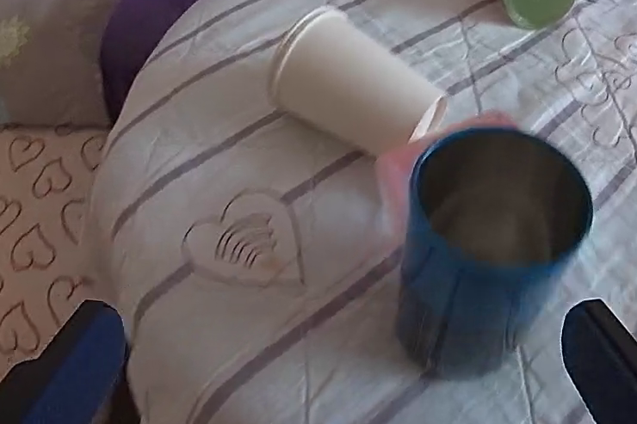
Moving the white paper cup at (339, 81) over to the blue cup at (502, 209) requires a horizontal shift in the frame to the right.
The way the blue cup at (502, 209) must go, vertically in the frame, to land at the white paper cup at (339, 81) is up.
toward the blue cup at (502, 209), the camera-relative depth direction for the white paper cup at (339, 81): closer
